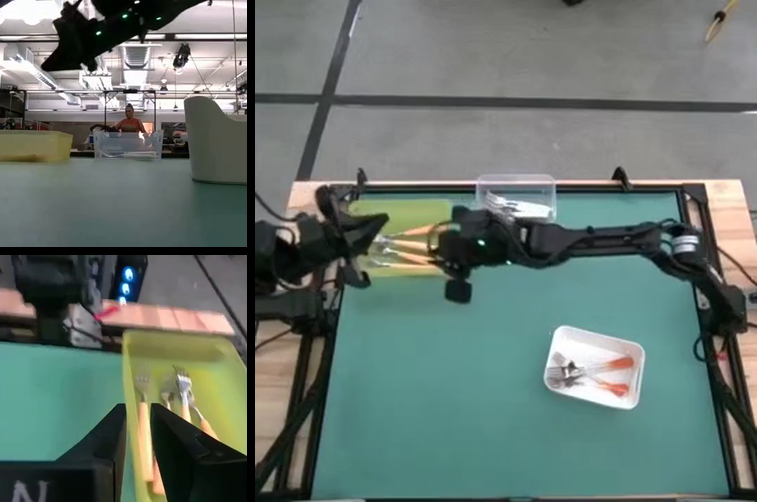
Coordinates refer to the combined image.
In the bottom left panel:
By my estimate, the yellow tray at [226, 403] is 14 inches from the camera.
Ranking pixel [45, 293] and pixel [96, 356] by depth, the farther comes out as pixel [96, 356].
The direct distance between pixel [45, 293] and the yellow tray at [226, 403] works out to 13 inches.
Between pixel [31, 319] and pixel [174, 450], the one more in the foreground is pixel [174, 450].
Relative to the camera, pixel [191, 425] sits at a depth of 3 inches.
The depth at pixel [189, 336] is 15 inches.
